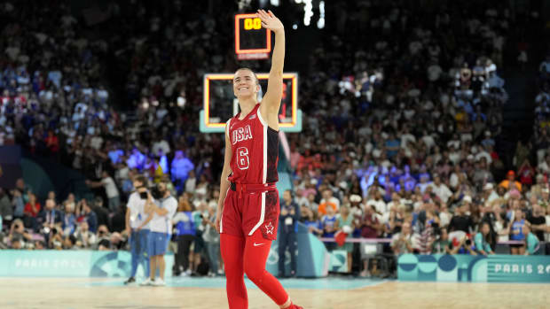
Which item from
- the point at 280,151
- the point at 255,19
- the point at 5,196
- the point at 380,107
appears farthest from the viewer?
the point at 380,107

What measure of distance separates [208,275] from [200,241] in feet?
2.67

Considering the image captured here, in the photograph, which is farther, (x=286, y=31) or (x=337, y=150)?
(x=286, y=31)

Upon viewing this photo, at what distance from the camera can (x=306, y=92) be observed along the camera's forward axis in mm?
25406

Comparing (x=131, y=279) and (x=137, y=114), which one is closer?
(x=131, y=279)

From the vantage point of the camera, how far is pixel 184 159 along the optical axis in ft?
72.8

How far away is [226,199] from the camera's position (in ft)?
21.1

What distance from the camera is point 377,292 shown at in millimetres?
13094

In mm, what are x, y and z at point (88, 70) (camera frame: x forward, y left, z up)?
(26312, 6107, 2756)

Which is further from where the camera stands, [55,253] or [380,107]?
[380,107]

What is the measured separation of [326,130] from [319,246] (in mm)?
6916

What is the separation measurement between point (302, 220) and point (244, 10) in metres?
5.07

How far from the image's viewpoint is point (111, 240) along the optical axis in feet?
59.4

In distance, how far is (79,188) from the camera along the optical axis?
74.6 ft

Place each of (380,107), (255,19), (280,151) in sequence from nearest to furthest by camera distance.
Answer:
(255,19) < (280,151) < (380,107)

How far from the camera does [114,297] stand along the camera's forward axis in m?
11.4

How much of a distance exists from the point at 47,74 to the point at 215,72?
211 inches

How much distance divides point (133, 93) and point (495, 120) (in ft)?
38.8

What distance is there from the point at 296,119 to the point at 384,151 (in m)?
7.42

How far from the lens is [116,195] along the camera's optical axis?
21.5m

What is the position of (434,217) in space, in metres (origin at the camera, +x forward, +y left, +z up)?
(16.91, -3.35, -1.32)

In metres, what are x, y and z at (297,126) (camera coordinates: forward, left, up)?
(14.13, -0.40, 0.50)

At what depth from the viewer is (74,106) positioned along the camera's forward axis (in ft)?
79.0
